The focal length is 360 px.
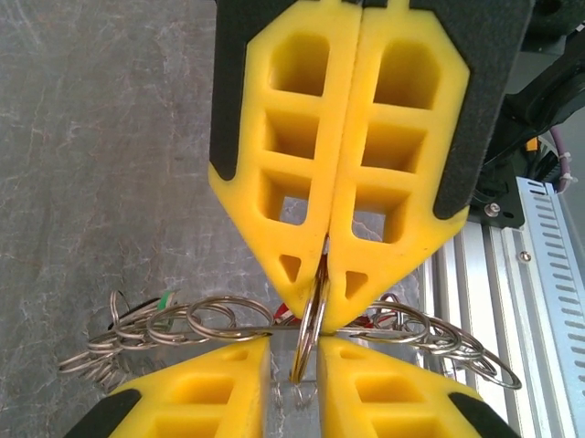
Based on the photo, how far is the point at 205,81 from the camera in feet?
1.28

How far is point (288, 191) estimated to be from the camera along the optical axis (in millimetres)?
82

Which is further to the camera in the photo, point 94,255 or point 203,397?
point 94,255

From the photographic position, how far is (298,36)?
0.06 meters

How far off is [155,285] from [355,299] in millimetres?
225

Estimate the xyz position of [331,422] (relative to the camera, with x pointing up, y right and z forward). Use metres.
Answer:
(-0.039, 0.008, 0.070)

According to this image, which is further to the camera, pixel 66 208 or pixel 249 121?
pixel 66 208

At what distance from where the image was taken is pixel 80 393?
8.88 inches

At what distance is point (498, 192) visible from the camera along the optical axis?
13.74 inches

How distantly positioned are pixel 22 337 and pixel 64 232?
0.08 m

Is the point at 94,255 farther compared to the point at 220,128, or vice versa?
the point at 94,255

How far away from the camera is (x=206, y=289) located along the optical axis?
272mm

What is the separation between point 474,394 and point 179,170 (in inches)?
11.91

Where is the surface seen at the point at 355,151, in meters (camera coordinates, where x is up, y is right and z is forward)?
(0.013, 0.013, 0.067)

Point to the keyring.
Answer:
(311, 316)

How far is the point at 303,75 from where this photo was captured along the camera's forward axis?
0.07 m

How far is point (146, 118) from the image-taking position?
0.35 meters

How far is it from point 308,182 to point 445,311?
0.875 ft
